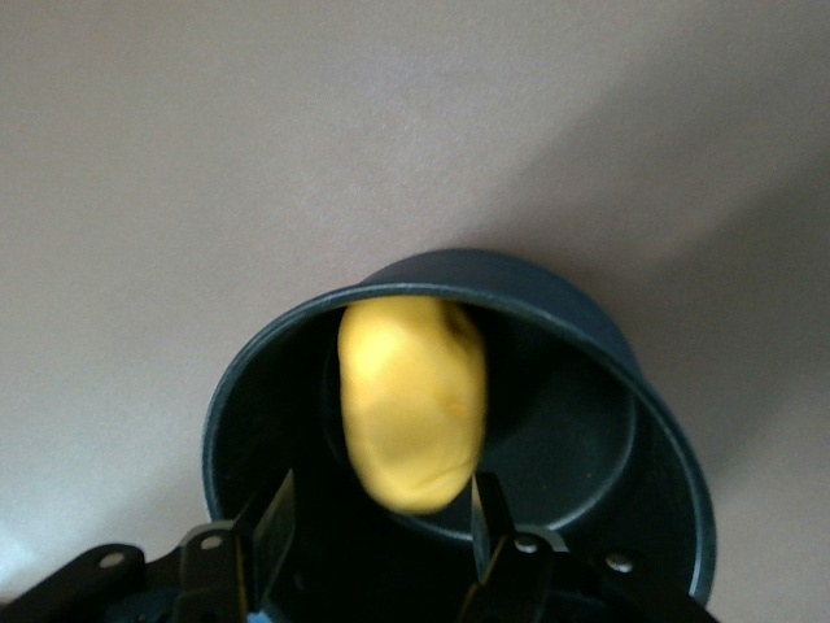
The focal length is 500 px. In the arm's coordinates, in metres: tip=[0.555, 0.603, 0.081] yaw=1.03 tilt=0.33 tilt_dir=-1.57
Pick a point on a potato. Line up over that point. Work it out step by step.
Potato: pixel (413, 401)
Where the gripper would land: (396, 475)
Offset right in the picture ≈ 0.005 m
Offset up in the picture ≈ 0.028 m
Picture right, in the arm's axes = (cos(yaw), sin(yaw)) = (cos(1.03), sin(1.03)) = (0.515, 0.857)
Picture up, in the arm's axes = (-sin(yaw), cos(yaw)) = (-0.857, 0.515)
Move = offset right × picture right + offset up × picture up = 0.005 × (0.515, 0.857) + 0.028 × (-0.857, 0.515) = (-0.021, 0.019) m
Target = tip + move = (0.555, 0.603) + (-0.021, 0.019) = (0.534, 0.622) m
Distance to move = √((-0.021)² + 0.019²) = 0.028 m
Lined up before the move (within 0.02 m)? 0.028 ≥ 0.02, so no
